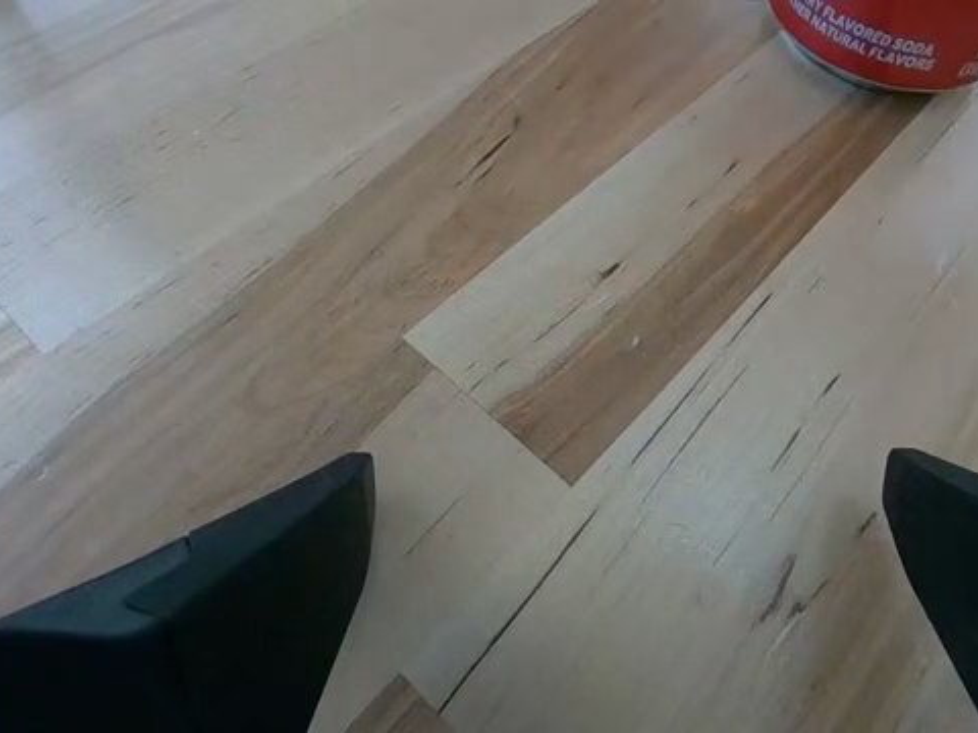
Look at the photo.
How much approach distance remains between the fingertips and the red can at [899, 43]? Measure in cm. ~7.7 cm.
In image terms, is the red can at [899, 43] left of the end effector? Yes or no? No.
